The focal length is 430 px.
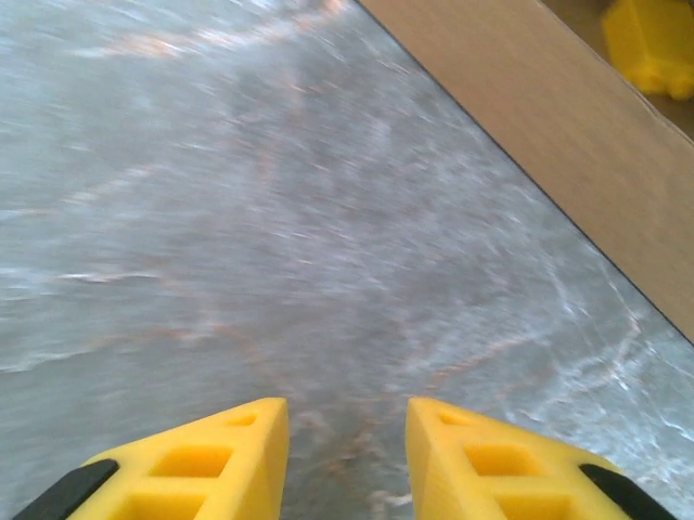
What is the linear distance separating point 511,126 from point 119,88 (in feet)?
0.435

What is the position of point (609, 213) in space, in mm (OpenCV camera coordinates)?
(87, -15, 137)

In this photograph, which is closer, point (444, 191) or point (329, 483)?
point (329, 483)

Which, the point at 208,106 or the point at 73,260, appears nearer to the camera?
the point at 73,260

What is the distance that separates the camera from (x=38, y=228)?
11.9 cm

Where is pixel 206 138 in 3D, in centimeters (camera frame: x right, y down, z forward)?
(-4.4, -4.0, 13.9)

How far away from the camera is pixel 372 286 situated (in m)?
0.131

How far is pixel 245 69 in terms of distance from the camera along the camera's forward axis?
0.496 ft

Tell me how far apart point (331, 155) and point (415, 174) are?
30 mm

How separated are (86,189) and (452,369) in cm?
12.1

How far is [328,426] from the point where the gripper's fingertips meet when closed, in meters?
0.023

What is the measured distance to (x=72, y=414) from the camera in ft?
0.345

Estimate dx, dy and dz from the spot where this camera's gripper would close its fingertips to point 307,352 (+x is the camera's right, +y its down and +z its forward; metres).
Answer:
(-0.011, -0.009, 0.027)

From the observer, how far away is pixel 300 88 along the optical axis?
153 millimetres

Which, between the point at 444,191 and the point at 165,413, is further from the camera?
the point at 444,191

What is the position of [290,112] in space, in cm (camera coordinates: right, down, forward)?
(-1.8, -5.2, 14.8)

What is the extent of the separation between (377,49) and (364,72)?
1.4 cm

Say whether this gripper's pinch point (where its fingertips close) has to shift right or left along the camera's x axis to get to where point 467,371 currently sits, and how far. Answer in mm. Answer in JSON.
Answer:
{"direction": "right", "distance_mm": 36}

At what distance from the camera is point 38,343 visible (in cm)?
10.9

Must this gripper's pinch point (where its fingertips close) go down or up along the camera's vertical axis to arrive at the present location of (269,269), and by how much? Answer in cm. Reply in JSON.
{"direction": "up", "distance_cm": 3.2}

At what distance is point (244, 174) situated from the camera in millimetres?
136

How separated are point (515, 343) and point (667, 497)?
0.061 meters

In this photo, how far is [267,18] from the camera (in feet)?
0.530

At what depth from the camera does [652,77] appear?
17.0 cm

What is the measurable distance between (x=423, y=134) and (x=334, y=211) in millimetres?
48
